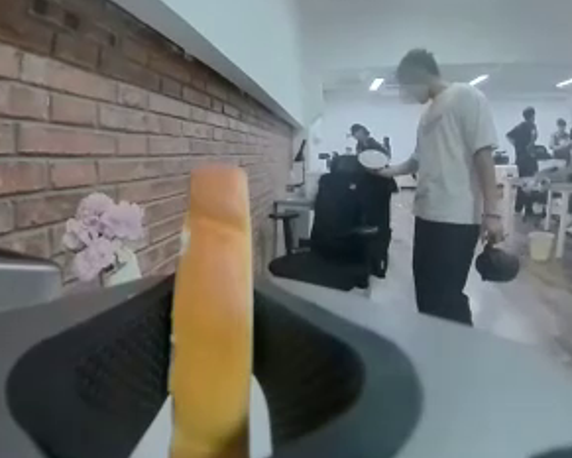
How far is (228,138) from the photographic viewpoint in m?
1.209

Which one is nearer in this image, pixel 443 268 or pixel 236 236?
pixel 236 236

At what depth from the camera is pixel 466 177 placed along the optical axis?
3.895 feet

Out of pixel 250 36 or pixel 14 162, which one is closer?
pixel 14 162

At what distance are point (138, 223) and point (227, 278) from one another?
38.3cm

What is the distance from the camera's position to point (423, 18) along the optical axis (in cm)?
257.1

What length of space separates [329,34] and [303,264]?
2493 mm

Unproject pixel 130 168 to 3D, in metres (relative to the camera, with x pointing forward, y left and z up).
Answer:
(0.601, 0.347, 0.124)

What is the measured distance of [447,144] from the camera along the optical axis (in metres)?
1.182

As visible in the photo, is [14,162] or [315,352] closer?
[315,352]

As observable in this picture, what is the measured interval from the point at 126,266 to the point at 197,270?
16.27 inches

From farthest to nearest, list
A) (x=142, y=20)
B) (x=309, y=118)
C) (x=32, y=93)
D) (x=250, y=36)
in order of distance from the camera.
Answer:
(x=309, y=118)
(x=250, y=36)
(x=142, y=20)
(x=32, y=93)

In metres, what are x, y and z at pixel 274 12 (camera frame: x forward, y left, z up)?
(1.382, 0.027, 1.201)

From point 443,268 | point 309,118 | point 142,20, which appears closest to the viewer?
point 142,20

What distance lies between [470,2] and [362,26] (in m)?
1.262

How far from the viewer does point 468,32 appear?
2559 millimetres

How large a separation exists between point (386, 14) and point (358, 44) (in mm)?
451

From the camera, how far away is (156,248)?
0.751 metres

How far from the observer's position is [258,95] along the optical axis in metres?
1.340

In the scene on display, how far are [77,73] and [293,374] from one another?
570 millimetres

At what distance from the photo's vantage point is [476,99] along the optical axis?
107.7 cm

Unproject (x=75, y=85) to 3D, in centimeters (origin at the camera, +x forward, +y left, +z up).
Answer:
(40.0, 37.3, 23.7)

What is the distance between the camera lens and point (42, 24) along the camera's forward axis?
0.294 meters
